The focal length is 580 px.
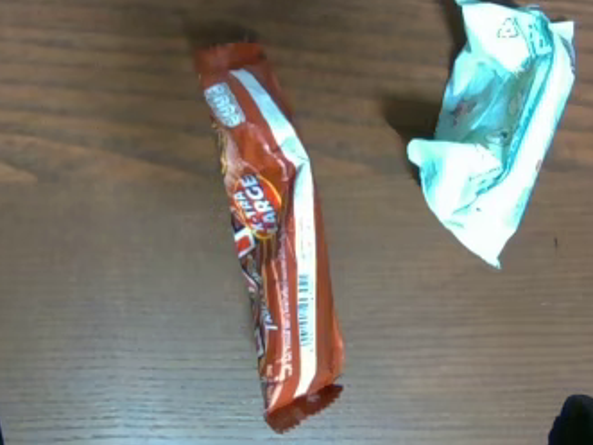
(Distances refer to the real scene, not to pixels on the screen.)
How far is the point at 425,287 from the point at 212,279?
0.345 ft

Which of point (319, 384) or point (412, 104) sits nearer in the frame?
point (319, 384)

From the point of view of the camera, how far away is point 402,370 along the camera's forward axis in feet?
0.948

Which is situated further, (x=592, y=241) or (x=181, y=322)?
(x=592, y=241)

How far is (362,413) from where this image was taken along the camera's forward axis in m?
0.286

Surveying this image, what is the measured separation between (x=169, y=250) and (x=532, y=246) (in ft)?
0.597

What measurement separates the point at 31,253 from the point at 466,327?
214 mm

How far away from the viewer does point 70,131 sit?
271 millimetres

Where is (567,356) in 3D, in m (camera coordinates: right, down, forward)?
(0.137, 0.068, 0.301)

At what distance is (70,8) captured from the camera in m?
0.273

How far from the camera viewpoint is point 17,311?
0.869 feet

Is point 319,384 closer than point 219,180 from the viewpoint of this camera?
Yes

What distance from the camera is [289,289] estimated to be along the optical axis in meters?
0.248

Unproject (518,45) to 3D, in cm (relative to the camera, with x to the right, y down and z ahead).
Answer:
(9.7, -7.7, 25.7)

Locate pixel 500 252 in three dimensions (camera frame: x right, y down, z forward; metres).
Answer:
(0.103, 0.015, 0.297)

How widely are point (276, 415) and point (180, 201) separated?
107 millimetres

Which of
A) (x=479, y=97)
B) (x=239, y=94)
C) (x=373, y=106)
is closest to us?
(x=239, y=94)

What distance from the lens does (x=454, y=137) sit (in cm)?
26.8

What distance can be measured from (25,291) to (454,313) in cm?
20.7

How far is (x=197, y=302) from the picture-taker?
0.276 metres

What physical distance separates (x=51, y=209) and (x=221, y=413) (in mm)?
126

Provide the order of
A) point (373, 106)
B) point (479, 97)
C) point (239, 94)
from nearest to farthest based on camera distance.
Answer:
point (239, 94)
point (479, 97)
point (373, 106)

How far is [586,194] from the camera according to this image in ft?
0.999
